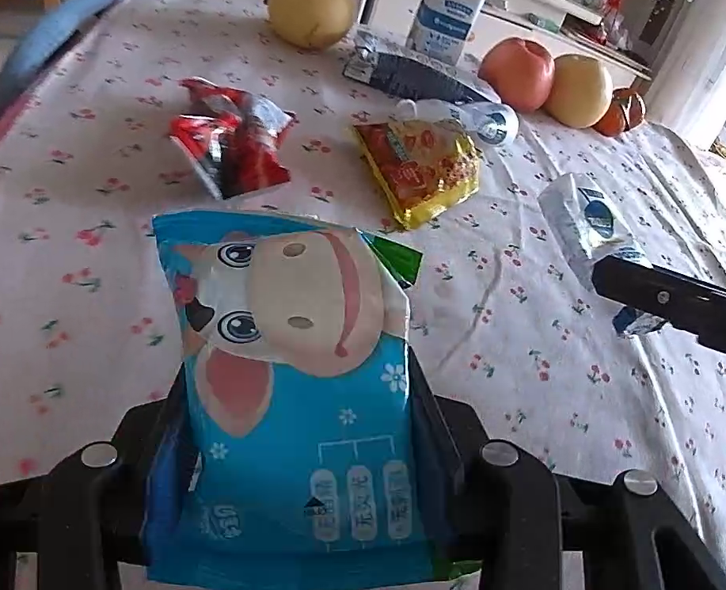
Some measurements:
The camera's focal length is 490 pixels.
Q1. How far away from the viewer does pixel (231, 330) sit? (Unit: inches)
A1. 4.0

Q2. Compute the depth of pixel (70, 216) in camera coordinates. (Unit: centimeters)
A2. 20.0

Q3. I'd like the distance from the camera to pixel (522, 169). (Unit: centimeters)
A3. 36.2

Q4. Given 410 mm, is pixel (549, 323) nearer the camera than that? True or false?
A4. True

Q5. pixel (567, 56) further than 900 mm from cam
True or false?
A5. False

